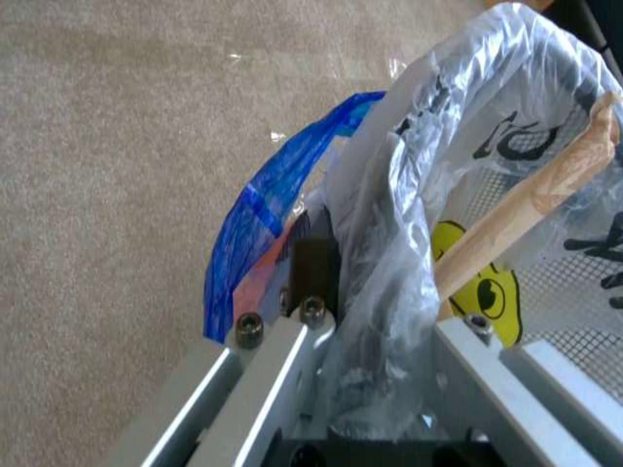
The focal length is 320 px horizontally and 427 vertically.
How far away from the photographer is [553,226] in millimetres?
215

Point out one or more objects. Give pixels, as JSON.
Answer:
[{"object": "clear plastic bag", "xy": [389, 260]}]

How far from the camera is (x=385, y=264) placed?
0.114 meters

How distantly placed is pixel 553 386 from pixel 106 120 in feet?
1.535

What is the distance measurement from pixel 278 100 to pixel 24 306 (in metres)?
0.403

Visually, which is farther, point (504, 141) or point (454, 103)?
point (504, 141)

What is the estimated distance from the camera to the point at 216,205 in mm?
443

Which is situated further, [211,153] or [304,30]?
[304,30]

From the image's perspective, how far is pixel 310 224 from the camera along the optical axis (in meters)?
0.158

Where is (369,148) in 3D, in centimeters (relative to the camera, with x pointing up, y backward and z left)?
(3.0, -14.8, -2.7)

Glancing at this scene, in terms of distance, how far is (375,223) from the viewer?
0.126 m

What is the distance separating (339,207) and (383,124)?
0.036 m

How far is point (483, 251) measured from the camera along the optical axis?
20.2 centimetres

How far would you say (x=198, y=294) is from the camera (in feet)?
1.311

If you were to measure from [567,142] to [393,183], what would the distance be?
5.25 inches

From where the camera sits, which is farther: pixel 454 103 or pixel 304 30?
pixel 304 30

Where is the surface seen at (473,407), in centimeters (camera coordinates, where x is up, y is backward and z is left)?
(-3.3, -8.0, -4.1)

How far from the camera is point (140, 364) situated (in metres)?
0.349
